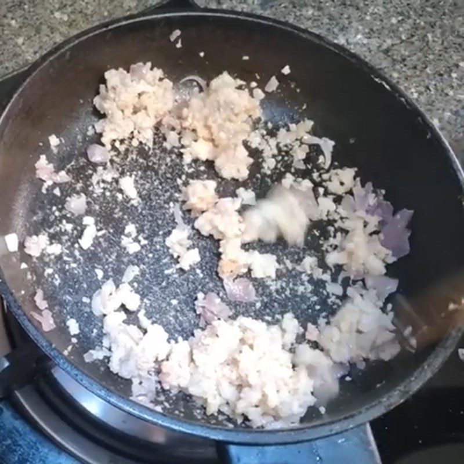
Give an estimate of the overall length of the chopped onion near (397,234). Around 27 mm.
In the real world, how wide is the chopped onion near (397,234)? Around 16 mm.
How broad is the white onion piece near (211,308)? Around 18 mm.
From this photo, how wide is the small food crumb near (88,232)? Around 7 mm.
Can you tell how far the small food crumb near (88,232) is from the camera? Around 696 mm.
